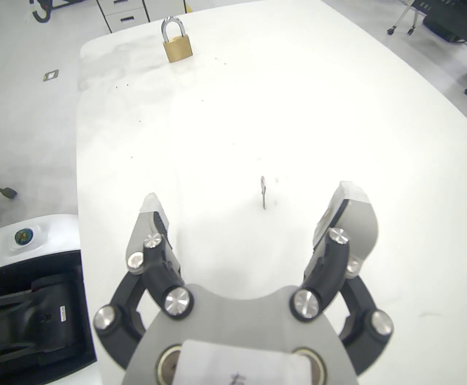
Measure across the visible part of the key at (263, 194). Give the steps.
Physical size ≈ 3.8 cm
Edge pixels: (262, 175), (265, 209)
Apparent size = sqrt((265 - 262)^2 + (209 - 175)^2) = 34 px
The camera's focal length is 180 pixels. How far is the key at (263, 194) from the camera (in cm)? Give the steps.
Depth = focal length * physical size / apparent size = 180 * 3.8 / 34 = 20.1 cm
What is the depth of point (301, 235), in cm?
17.7
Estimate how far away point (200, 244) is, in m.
0.173
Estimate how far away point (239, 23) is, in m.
0.365
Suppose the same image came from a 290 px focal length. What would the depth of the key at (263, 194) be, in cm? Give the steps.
Depth = focal length * physical size / apparent size = 290 * 3.8 / 34 = 32.4 cm
